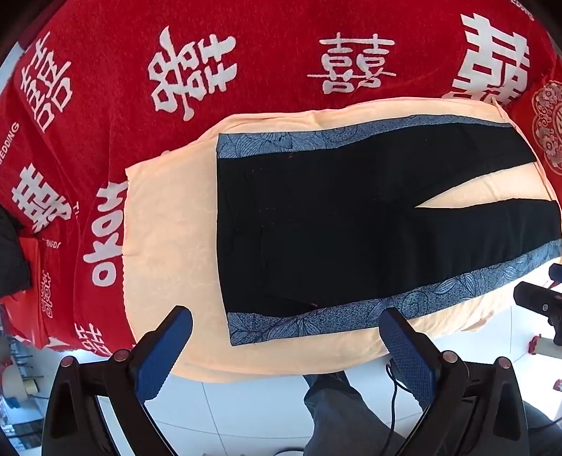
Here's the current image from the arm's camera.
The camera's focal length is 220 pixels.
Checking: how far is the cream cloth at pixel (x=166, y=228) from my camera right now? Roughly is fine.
Roughly 41 cm.
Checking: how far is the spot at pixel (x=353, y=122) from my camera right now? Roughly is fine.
Roughly 43 cm.
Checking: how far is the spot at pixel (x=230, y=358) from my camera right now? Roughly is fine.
Roughly 34 cm.
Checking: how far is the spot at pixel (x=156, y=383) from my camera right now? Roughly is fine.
Roughly 6 cm.
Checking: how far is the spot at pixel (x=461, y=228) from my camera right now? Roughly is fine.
Roughly 29 cm.
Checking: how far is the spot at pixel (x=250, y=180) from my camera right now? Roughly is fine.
Roughly 39 cm.
